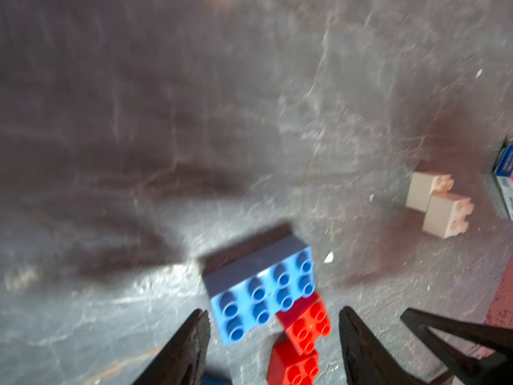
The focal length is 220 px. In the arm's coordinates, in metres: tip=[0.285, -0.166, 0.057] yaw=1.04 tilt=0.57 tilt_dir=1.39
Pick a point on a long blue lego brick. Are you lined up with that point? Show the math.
Long blue lego brick: at (256, 287)
Going straight down, the gripper lands at: (247, 283)
Offset right in the image ≈ 0.004 m
Offset up in the image ≈ -0.001 m
Image right, in the arm's axes = (cos(yaw), sin(yaw)) = (cos(1.04), sin(1.04)) = (0.506, 0.862)
Image up, in the arm's axes = (-sin(yaw), cos(yaw)) = (-0.862, 0.506)
Move = offset right × image right + offset up × image up = 0.004 × (0.506, 0.862) + (-0.001) × (-0.862, 0.506) = (0.003, 0.003) m
New position = tip + move = (0.285, -0.166) + (0.003, 0.003) = (0.288, -0.163) m
Length of the move = √(0.003² + 0.003²) = 0.004 m
Lined up (within 0.02 m)? 0.004 < 0.02, so yes
